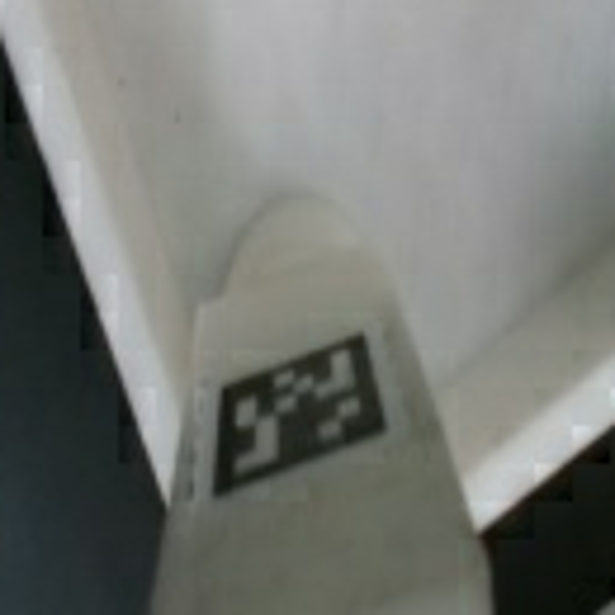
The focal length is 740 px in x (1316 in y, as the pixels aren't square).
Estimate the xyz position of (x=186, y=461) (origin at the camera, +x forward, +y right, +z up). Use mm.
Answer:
(83, -13, -10)

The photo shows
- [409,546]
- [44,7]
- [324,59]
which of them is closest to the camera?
[409,546]

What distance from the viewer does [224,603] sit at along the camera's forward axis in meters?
0.068

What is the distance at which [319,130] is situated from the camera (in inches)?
5.63

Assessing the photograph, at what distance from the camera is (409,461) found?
7.7cm

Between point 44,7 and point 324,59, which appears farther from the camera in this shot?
point 324,59

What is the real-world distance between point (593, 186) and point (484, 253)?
0.88 inches

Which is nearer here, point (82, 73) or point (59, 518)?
point (82, 73)

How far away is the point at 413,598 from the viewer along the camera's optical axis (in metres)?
0.062

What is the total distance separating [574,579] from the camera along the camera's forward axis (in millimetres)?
164

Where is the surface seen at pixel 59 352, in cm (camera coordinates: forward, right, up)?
(14.9, -4.9, -0.5)

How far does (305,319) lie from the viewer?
0.104 metres

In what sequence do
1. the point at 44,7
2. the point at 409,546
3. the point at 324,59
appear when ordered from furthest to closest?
the point at 324,59 → the point at 44,7 → the point at 409,546

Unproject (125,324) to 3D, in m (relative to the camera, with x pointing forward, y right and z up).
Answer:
(0.118, -0.029, -0.001)

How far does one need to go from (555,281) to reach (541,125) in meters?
0.018

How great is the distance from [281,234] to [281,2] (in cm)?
2.4

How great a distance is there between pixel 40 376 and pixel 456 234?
3.32 inches

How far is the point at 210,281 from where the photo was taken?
14.8 centimetres

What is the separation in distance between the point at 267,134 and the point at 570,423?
2.45 inches

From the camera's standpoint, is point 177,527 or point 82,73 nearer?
point 177,527

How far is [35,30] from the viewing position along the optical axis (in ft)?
0.373

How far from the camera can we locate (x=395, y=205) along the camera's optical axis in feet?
0.480
